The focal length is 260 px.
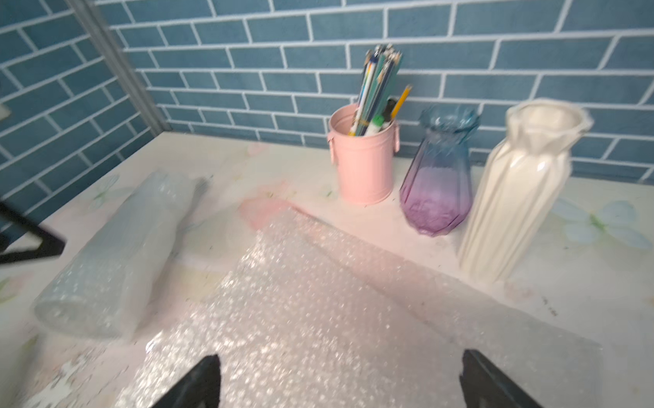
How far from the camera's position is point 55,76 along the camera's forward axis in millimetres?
566

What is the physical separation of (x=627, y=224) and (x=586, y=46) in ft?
0.730

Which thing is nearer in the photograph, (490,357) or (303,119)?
(490,357)

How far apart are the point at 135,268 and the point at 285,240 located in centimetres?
18.6

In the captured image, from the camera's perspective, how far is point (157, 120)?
73.2 cm

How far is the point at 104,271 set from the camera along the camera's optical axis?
0.297m

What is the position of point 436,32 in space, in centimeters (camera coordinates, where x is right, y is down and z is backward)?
(15.7, -22.7, -37.5)

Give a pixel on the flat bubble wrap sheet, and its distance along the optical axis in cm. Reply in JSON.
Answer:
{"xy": [321, 315], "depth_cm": 30.5}

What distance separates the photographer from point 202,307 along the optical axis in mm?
335

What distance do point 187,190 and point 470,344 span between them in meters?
0.462

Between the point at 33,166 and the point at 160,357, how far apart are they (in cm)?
53.7

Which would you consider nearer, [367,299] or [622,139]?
[367,299]

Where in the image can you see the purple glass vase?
[437, 190]

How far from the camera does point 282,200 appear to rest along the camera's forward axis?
462 mm

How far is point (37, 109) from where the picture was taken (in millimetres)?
548

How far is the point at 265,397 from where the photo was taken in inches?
9.97

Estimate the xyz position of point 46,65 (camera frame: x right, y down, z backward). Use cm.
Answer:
(-56.7, -26.2, -55.4)

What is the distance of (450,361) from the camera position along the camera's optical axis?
9.98 inches

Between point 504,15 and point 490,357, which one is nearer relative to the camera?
point 490,357
